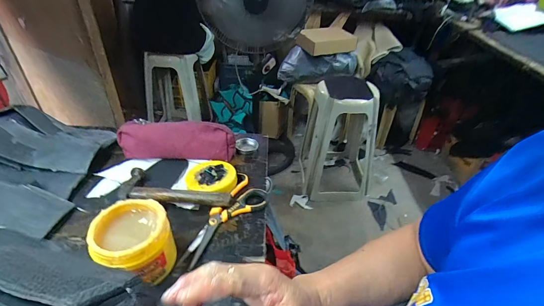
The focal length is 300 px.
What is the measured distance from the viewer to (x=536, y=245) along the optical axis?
0.182m

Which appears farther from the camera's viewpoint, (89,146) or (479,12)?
(479,12)

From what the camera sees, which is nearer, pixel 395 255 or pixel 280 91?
pixel 395 255

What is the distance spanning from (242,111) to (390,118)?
82.4 cm

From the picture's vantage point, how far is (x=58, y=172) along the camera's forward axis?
538 mm

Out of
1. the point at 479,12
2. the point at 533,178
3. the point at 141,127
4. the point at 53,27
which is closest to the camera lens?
the point at 533,178

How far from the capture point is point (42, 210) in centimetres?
46.6

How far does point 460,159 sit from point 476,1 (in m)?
0.778

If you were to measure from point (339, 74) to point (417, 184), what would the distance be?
0.719 meters

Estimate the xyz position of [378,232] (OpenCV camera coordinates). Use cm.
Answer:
(50.4, 37.7, 140.5)

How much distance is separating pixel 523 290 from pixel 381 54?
5.046 feet

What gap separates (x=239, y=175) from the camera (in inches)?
22.85

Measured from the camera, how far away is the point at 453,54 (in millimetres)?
1523

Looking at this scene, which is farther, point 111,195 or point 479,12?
point 479,12

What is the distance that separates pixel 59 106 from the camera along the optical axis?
1674 mm

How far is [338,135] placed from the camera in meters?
1.764

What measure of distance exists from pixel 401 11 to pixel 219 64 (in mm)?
1152

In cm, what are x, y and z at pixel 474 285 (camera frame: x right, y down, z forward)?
(13.7, 9.0, 20.1)

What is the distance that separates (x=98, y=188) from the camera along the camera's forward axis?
0.532m

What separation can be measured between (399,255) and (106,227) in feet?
1.223

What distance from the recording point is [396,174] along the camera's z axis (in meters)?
1.632

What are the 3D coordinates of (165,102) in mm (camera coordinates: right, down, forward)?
(-724, -348, 2030)

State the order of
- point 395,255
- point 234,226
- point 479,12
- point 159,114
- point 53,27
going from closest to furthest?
point 395,255, point 234,226, point 53,27, point 479,12, point 159,114
